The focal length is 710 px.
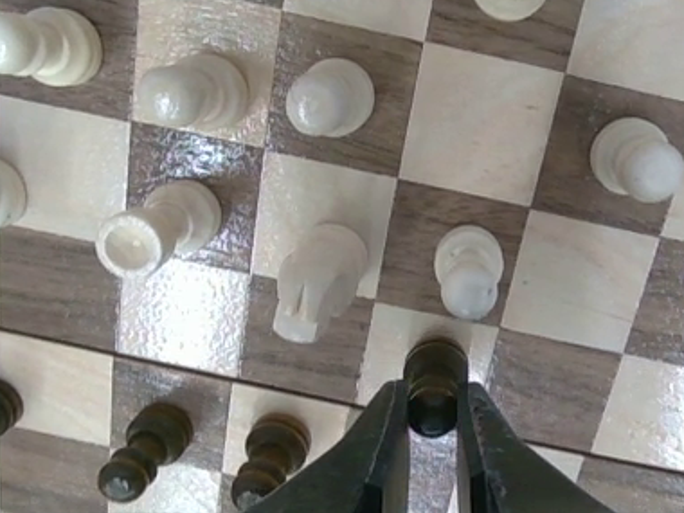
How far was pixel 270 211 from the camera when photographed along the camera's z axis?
0.550ft

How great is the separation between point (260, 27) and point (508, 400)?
0.103 metres

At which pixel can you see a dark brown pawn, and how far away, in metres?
(434, 375), 0.153 metres

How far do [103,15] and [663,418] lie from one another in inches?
6.28

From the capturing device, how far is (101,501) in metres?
0.200

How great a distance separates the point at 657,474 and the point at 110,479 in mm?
134

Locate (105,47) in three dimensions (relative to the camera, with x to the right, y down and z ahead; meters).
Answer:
(-0.051, -0.045, 0.164)

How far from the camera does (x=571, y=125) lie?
0.495 feet

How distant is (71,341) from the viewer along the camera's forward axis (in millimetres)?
187

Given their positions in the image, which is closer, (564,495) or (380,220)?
(564,495)

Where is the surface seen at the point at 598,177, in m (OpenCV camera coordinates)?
(0.056, -0.017, 0.149)

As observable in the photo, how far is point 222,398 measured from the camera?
18.4cm

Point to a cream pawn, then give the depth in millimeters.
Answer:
[470, 270], 137 millimeters

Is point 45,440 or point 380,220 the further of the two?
point 45,440

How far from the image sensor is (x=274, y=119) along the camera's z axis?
0.162 metres

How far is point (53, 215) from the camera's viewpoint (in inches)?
6.98

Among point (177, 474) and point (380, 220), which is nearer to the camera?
point (380, 220)

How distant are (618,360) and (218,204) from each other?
0.333 ft

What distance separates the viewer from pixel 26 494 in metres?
0.204
